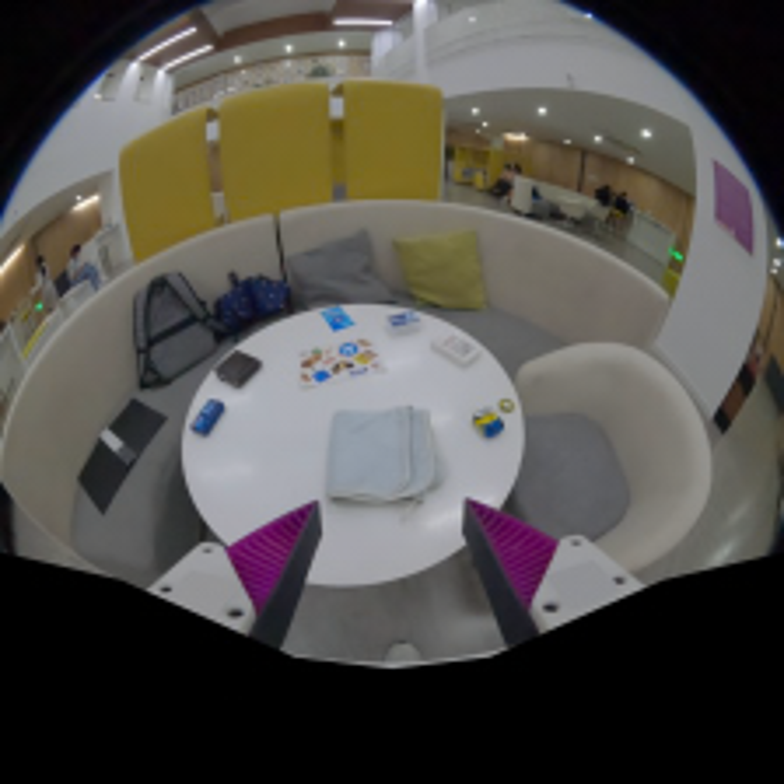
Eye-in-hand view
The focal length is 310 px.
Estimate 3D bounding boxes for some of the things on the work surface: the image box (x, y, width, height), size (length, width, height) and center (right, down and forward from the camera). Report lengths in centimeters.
- folded light blue cloth: [326, 406, 112, 98], [20.6, 20.2, 3.3], [-2.2, 11.8, 58.7] cm

